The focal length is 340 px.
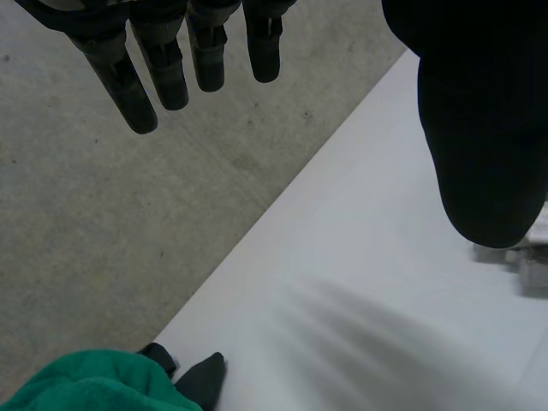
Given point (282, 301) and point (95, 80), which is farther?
point (95, 80)

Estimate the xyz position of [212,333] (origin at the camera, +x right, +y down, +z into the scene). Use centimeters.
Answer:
(-9.0, 18.2, 48.6)

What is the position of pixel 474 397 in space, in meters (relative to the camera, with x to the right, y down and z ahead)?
(0.122, 0.116, 0.203)

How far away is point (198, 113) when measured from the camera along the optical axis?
0.645 metres

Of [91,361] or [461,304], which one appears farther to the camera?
[91,361]

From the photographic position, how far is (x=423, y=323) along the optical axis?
0.865ft

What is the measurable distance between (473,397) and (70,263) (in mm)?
595

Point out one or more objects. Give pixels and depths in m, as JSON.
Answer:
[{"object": "green cloth", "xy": [86, 381], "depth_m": 0.296}]

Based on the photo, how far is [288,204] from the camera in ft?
2.134

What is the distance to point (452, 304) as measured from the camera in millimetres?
258

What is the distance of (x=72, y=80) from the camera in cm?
55.6

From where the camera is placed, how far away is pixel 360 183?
19.65 inches

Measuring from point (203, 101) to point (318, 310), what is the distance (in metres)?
0.465

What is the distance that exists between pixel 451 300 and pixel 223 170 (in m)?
0.499

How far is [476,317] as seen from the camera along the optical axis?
0.237 meters

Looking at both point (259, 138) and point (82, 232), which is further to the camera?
point (259, 138)

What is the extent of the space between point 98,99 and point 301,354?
52.6 cm

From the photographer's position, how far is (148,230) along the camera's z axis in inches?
24.37
